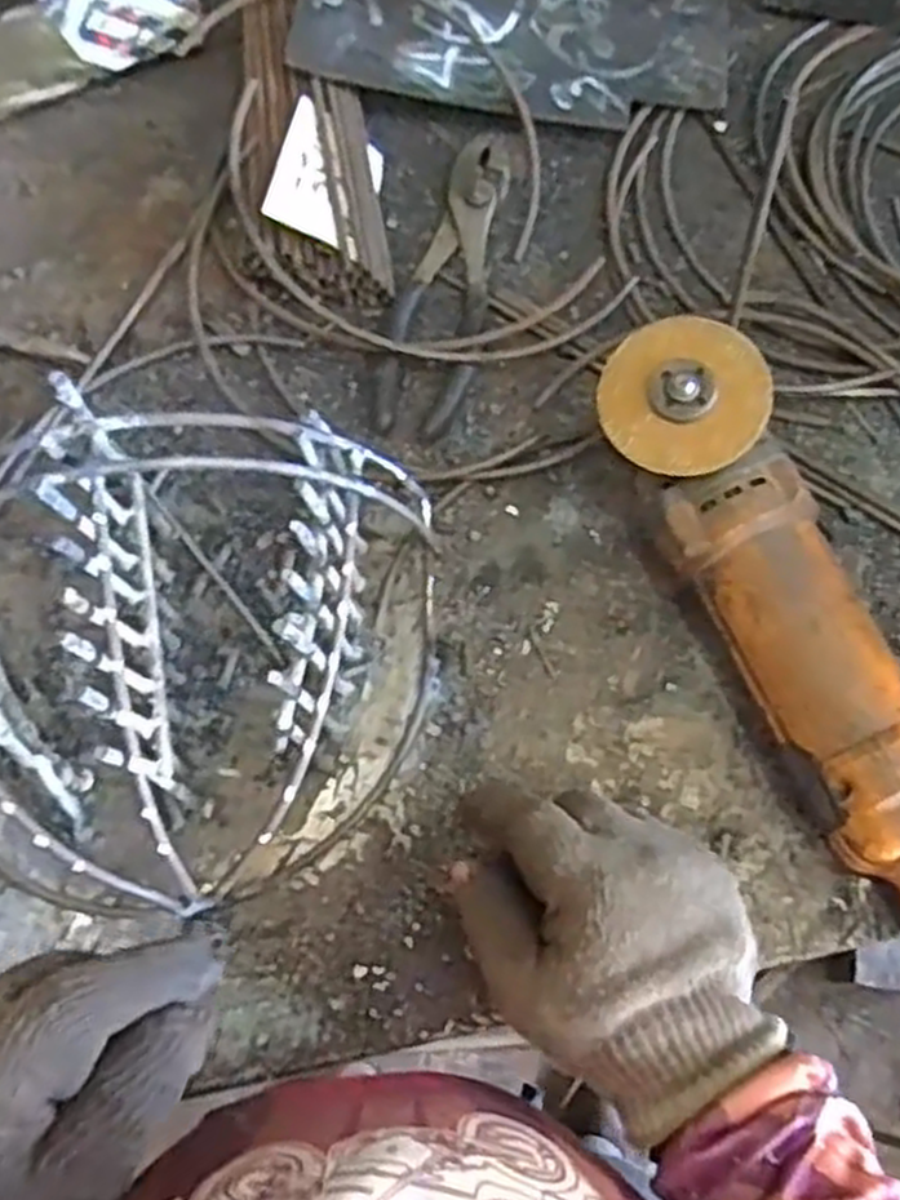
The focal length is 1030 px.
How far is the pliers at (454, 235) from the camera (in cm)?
57.1
